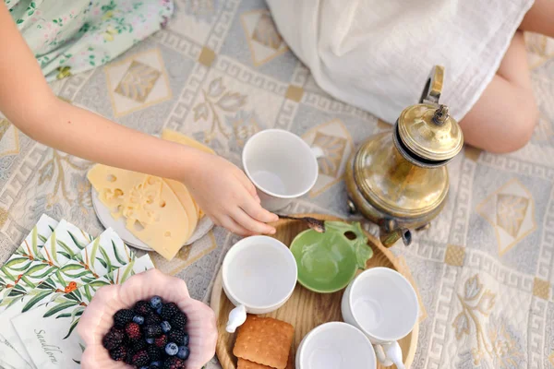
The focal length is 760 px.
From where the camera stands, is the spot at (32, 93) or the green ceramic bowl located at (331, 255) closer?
spot at (32, 93)

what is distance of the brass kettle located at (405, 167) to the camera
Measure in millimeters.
899

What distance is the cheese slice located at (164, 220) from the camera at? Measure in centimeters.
92.4

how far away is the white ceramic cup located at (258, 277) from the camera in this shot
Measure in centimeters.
90.6

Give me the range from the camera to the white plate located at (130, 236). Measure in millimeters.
920

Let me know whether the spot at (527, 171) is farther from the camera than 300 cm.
No

